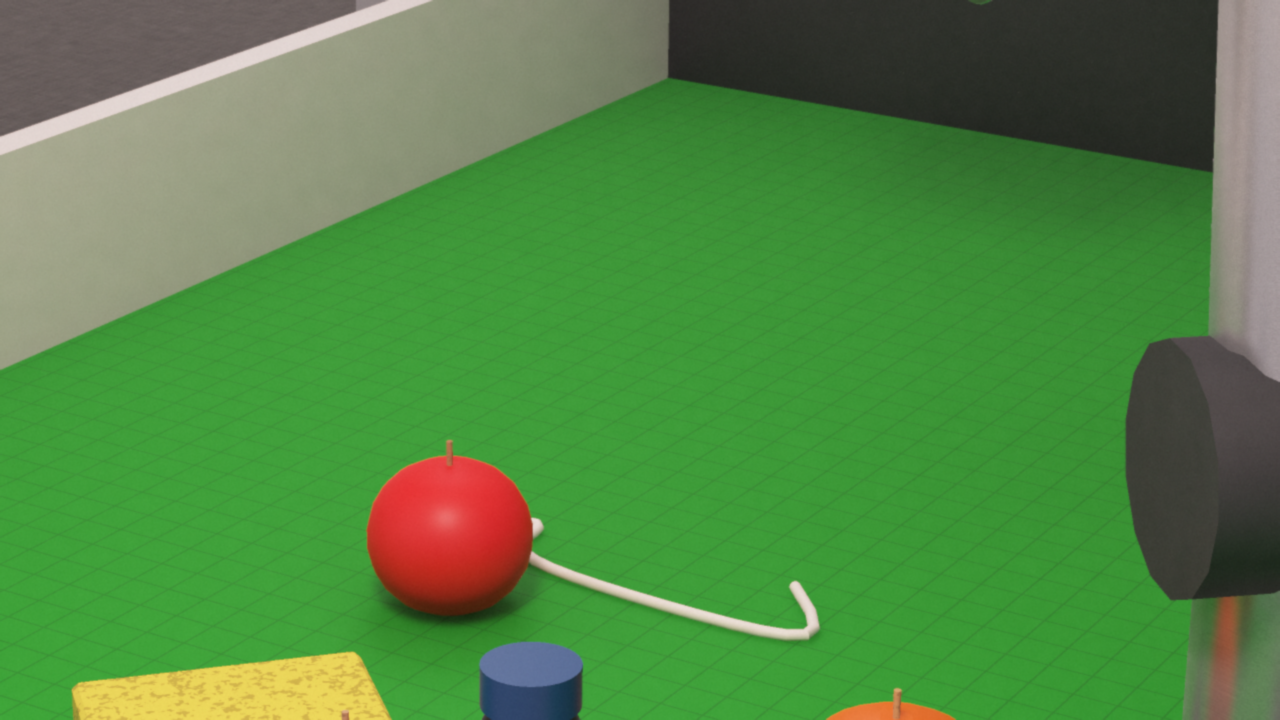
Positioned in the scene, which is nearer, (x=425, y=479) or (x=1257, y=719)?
(x=1257, y=719)

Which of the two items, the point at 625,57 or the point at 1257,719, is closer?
the point at 1257,719

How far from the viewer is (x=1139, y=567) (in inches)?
54.23

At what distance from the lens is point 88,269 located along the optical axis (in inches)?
63.83

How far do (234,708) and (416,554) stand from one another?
0.155 m

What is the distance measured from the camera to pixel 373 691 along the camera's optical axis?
3.823ft

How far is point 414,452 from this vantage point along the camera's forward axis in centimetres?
148.6

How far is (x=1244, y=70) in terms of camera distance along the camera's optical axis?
1.025m

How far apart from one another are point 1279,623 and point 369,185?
863 mm

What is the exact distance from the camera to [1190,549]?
3.443ft

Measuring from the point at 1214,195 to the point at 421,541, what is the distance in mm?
382

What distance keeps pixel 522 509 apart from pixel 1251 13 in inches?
16.22

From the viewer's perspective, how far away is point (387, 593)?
1.341 m

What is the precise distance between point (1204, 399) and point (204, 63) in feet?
14.156

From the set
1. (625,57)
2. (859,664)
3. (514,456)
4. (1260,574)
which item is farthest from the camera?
(625,57)

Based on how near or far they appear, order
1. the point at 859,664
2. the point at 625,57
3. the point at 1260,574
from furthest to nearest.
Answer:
1. the point at 625,57
2. the point at 859,664
3. the point at 1260,574

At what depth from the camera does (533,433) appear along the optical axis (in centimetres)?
151.0

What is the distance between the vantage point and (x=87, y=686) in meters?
1.165

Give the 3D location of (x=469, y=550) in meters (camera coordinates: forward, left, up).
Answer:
(1.288, 0.067, -0.075)

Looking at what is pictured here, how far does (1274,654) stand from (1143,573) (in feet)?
1.012

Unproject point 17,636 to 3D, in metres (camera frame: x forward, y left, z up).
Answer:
(1.297, 0.248, -0.110)

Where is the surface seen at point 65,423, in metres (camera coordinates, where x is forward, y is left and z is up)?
(1.513, 0.267, -0.030)

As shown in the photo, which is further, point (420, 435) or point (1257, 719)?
point (420, 435)
